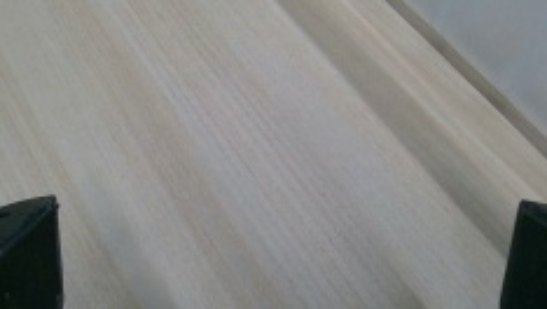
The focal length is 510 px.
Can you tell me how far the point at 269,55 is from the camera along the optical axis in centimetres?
15.3

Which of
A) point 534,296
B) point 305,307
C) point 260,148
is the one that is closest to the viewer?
point 534,296

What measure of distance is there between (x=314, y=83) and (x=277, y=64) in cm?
1.2

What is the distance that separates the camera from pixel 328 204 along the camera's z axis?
0.13 meters

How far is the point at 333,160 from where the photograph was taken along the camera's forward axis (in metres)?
0.14

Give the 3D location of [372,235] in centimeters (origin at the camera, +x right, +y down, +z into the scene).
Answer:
(2.4, 2.0, 12.6)

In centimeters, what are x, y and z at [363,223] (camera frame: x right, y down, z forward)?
(2.2, 1.7, 12.8)

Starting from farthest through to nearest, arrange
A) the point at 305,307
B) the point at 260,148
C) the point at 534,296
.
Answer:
the point at 260,148 > the point at 305,307 > the point at 534,296

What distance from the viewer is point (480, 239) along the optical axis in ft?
0.42

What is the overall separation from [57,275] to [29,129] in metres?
0.06

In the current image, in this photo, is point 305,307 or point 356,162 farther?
point 356,162

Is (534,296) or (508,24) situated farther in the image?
(508,24)

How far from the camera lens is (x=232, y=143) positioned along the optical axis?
136 mm

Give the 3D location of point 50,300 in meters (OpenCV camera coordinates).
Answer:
(-0.037, 0.024, 0.080)

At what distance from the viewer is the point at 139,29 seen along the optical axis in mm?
153

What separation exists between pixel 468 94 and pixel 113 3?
0.11 m

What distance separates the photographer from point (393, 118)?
0.14 metres

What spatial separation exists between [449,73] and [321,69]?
0.04m

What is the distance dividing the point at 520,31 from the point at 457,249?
0.06 meters

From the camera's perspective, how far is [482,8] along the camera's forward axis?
13.6 centimetres

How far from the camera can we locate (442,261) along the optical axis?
0.409ft

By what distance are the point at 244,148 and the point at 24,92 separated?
0.06 m

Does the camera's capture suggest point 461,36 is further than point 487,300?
Yes
